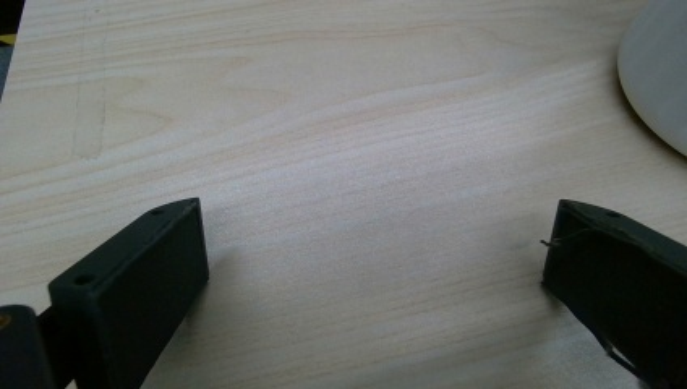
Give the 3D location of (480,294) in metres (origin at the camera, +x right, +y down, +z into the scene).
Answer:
(0.039, 0.028, 0.097)

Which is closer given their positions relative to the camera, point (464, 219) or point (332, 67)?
point (464, 219)

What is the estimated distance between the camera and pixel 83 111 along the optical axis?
0.127 meters

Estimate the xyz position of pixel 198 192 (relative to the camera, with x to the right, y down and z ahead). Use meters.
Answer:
(-0.046, -0.001, 0.112)

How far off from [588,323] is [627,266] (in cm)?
1.7

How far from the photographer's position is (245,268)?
10.0 centimetres

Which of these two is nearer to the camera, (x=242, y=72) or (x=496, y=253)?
(x=496, y=253)

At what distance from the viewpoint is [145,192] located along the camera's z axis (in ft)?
0.367

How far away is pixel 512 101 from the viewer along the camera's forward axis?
130 mm

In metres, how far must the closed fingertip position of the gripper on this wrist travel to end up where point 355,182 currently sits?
0.012

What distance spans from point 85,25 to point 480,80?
0.544ft

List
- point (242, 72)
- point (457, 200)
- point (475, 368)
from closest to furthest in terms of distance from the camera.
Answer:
point (475, 368), point (457, 200), point (242, 72)

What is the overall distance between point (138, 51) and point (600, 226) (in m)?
0.166

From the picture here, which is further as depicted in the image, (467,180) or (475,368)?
(467,180)

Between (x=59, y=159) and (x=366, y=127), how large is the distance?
0.105 meters

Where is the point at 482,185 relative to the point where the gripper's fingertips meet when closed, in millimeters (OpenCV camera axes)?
(35, -9, 1)

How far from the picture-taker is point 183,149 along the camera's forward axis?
119 millimetres

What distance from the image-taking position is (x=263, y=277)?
0.099 m

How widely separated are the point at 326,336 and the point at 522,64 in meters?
0.126

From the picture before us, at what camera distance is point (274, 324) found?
9.3cm

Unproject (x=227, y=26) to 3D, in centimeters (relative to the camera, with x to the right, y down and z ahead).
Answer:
(-4.8, -7.1, 14.8)

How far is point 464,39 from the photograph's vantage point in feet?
0.475

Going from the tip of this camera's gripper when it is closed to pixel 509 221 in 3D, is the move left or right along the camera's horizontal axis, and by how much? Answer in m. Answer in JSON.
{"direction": "right", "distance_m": 0.041}

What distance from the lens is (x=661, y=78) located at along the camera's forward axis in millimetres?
124

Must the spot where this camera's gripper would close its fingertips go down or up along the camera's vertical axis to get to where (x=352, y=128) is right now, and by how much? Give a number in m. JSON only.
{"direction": "up", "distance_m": 0.030}

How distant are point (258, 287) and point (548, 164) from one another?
10.1 centimetres

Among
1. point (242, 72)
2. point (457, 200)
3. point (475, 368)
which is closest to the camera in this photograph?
point (475, 368)
